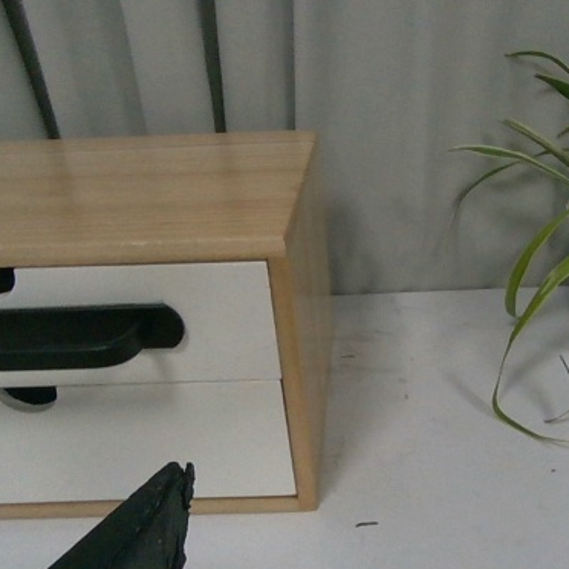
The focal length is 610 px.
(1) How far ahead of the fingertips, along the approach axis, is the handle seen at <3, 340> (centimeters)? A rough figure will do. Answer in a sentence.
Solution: The axial distance from the jaws to the handle seen at <3, 340> is 21cm.
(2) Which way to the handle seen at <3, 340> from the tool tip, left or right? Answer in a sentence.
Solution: Compared with the jaws, the handle seen at <3, 340> is off to the left.
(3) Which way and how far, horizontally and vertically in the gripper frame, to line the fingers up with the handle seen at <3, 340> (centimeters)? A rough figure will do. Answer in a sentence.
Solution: The alignment correction needed for the handle seen at <3, 340> in gripper coordinates is 21cm to the left and 10cm down.
